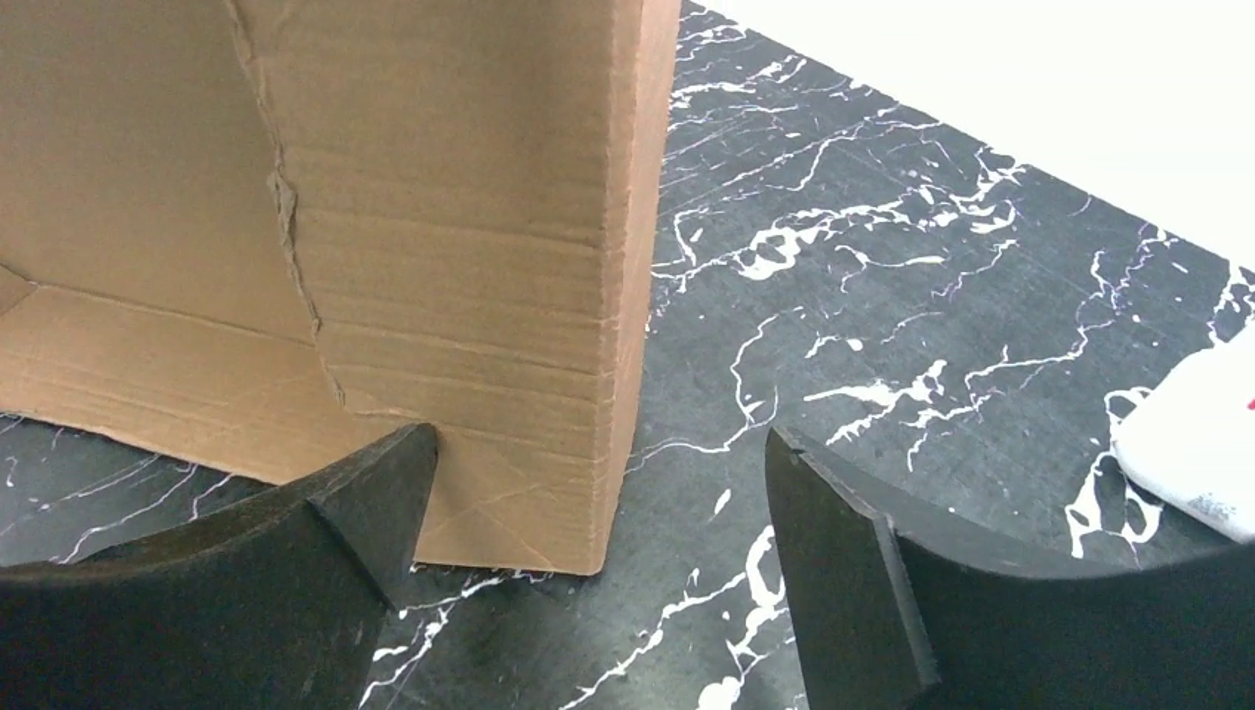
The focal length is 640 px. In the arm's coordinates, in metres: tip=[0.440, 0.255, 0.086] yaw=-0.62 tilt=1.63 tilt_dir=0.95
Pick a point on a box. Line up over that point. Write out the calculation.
Box: pixel (315, 269)
Spot straight below the gripper: (594, 437)
Error right in the image ≈ -0.055 m
Error up in the image ≈ 0.008 m
Image right, in the arm's axes = (cos(yaw), sin(yaw)) = (cos(-0.62), sin(-0.62)) = (0.814, -0.581)
Image up, in the arm's axes = (-sin(yaw), cos(yaw)) = (0.581, 0.814)
Move = error right * image right + error up * image up = -0.055 * (0.814, -0.581) + 0.008 * (0.581, 0.814) = (-0.040, 0.038) m
New position = tip + move = (0.440, 0.255) + (-0.040, 0.038) = (0.400, 0.293) m
Distance to move = sqrt((-0.040)^2 + 0.038^2) = 0.055 m
Lined up already (within 0.02 m)? 0.055 >= 0.02, so no
